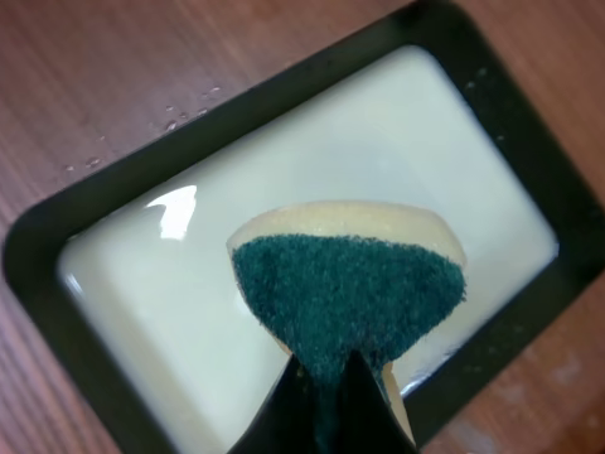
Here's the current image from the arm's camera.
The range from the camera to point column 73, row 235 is 20.7cm.
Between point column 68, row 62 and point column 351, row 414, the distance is 24.3cm.
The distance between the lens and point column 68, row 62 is 22.9cm.
